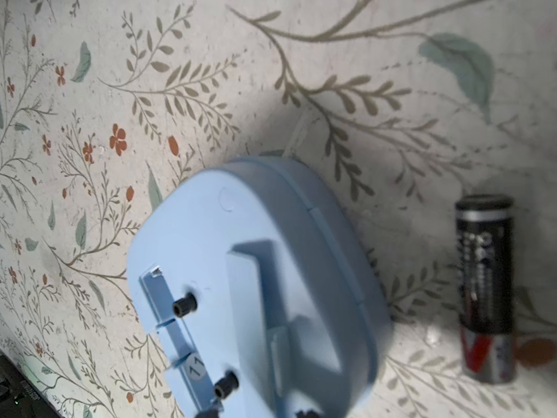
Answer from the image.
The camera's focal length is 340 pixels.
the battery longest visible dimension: 5 cm
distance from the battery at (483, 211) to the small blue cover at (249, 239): 6 cm
